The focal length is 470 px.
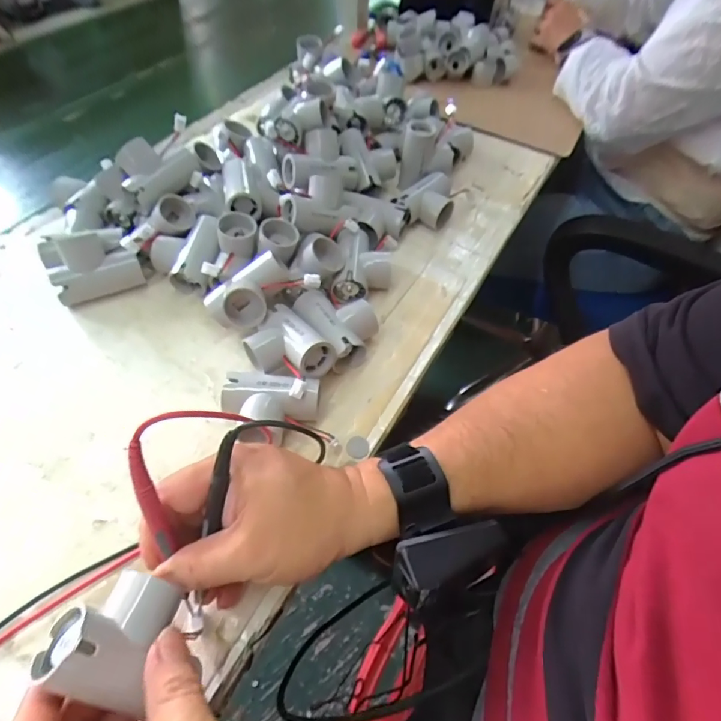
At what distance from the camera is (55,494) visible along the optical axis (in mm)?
335

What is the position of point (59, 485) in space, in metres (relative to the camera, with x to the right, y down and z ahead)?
(-0.215, 0.090, 0.338)

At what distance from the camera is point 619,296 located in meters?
0.862

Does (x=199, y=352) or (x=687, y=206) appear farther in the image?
(x=687, y=206)

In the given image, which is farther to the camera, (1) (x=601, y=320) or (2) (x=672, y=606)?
(1) (x=601, y=320)

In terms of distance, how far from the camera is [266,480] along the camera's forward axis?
0.260 m

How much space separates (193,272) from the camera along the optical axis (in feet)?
1.433

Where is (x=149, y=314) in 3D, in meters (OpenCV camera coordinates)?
(-0.195, -0.043, 0.438)

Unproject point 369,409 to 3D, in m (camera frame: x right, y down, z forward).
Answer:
(0.008, 0.040, 0.395)

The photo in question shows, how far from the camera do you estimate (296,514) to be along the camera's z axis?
0.260 m

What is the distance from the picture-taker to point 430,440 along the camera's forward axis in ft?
1.027

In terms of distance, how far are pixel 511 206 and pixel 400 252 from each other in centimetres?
17.0

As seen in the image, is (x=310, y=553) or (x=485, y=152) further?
(x=485, y=152)

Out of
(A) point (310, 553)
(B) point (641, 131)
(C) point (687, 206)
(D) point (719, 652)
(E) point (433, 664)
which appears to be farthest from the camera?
(C) point (687, 206)

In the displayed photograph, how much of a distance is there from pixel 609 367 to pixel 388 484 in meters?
0.162

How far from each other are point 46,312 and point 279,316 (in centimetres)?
22.0

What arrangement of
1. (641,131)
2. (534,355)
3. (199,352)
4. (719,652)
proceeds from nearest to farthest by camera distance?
(719,652)
(199,352)
(641,131)
(534,355)

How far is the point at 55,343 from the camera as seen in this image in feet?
1.365

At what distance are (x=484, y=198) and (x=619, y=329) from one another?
0.968 feet

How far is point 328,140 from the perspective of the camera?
1.628 feet

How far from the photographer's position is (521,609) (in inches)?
11.32

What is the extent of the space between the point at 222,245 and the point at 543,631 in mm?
387

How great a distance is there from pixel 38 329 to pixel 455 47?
683 mm
